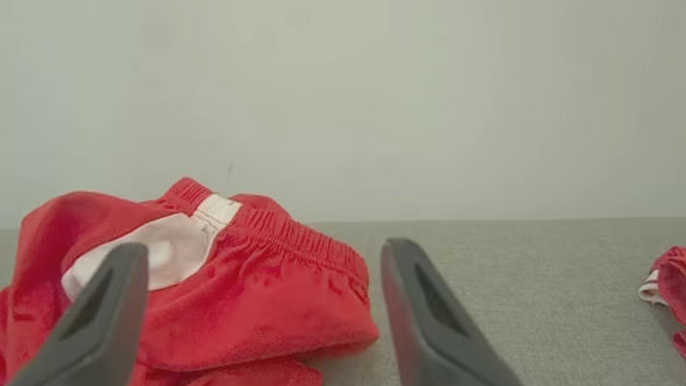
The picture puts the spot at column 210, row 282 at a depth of 255mm.
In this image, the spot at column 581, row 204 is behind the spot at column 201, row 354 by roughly 353mm.
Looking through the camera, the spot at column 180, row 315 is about 248mm away.
